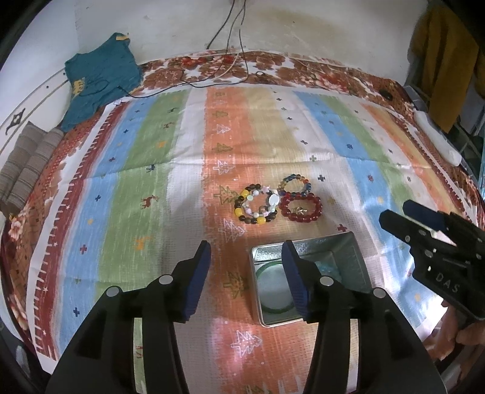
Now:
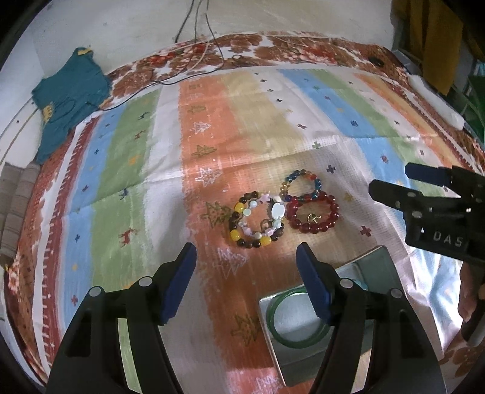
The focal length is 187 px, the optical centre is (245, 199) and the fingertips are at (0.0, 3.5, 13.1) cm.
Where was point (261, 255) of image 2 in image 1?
[256, 230]
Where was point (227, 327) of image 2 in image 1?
[221, 280]
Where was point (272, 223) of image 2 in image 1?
[268, 208]
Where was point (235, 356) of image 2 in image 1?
[223, 305]
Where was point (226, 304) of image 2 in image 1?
[223, 261]
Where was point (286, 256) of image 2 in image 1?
[275, 235]
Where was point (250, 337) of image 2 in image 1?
[238, 292]
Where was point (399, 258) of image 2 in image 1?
[369, 254]
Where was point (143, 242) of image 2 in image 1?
[162, 207]
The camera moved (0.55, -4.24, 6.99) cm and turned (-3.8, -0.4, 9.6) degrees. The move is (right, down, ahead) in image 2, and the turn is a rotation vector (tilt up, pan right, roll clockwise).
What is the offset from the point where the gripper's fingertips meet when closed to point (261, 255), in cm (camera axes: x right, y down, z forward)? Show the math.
Same point in image 1: (256, 230)
Lens distortion: small
Without the rotation = (256, 230) rotated by (3.8, 0.4, -9.6) degrees = (261, 215)
Shift in y = 215 − 255 = -40 px
Pixels from centre = 215 − 199 = 16 px
Depth = (focal length × move down − pixels from centre × move ahead) ÷ shift = (187 × (-4.24) − 16 × 6.99) ÷ (-40) = (-792.88 − 111.84) ÷ (-40) = -904.72 ÷ (-40) = 22.6 cm
Right of the camera = (x − centre x) × depth ÷ focal length = (261 − 245) × 22.6 ÷ 187 = 1.9 cm
Down from the camera = (y − centre y) × depth ÷ focal length = (255 − 199) × 22.6 ÷ 187 = 6.8 cm
From the fingertips = (right, down, depth) − fingertips = (1.9, 6.8, 22.6) − (0.0, 3.5, 13.1) = (1.9, 3.3, 9.5) cm
Is that point where the fingertips would close? no
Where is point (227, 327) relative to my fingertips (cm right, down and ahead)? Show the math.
Same point in image 1: (221, 280)
Lens distortion: too large to triangulate
Depth by eye ≈ 16.6 cm
Right of the camera ≈ -1.9 cm
Down from the camera ≈ 13.8 cm
From the fingertips = (right, down, depth) − fingertips = (-1.9, 13.8, 16.6) − (0.0, 3.5, 13.1) = (-1.9, 10.3, 3.5) cm
Is that point where the fingertips would close? no
